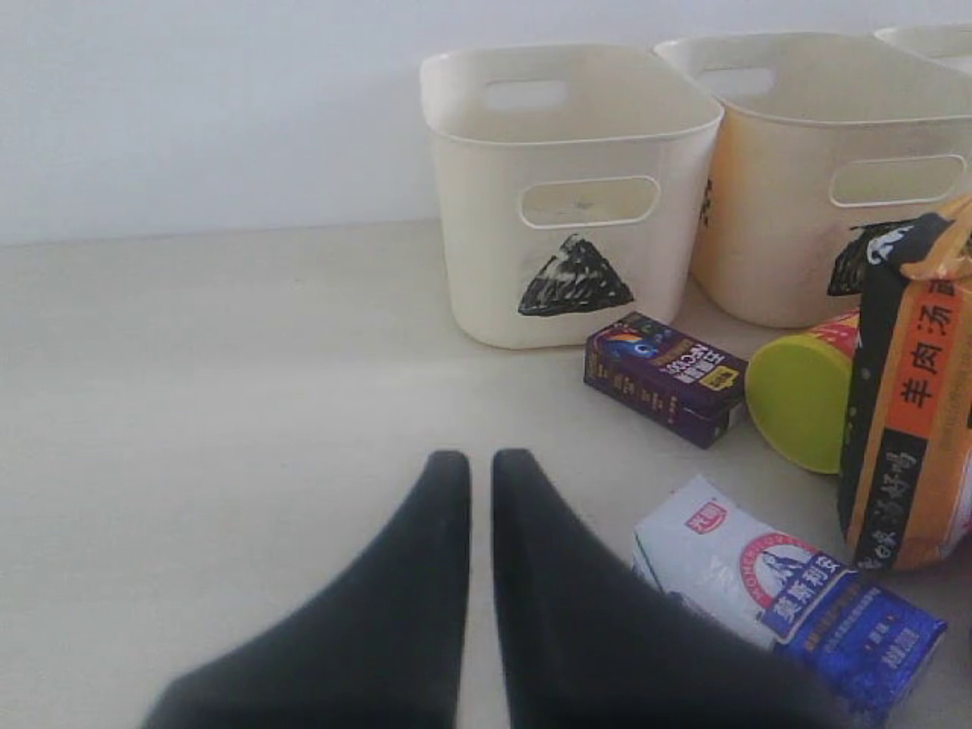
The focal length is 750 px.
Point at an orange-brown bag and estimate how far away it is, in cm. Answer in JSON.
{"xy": [912, 410], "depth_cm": 26.9}
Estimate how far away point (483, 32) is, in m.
0.603
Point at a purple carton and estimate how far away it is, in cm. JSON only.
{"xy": [664, 374], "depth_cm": 40.2}
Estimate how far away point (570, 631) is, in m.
0.065
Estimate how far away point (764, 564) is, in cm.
26.7
